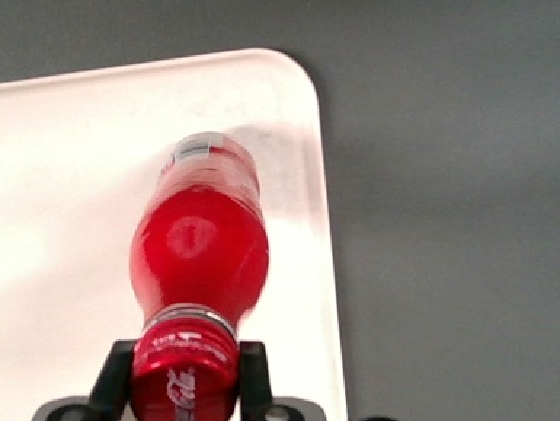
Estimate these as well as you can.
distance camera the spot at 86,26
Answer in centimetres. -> The camera sees the spot at 86,26 at a depth of 30 centimetres.
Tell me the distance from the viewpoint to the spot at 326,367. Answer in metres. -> From the lens, the spot at 326,367 is about 0.36 metres away.
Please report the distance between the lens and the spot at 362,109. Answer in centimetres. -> From where the picture was taken, the spot at 362,109 is about 32 centimetres away.
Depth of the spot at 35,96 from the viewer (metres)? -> The range from the camera to the spot at 35,96 is 0.31 metres.
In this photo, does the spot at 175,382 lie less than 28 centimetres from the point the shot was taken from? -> yes
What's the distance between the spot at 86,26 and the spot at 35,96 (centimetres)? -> The spot at 86,26 and the spot at 35,96 sit about 5 centimetres from each other.
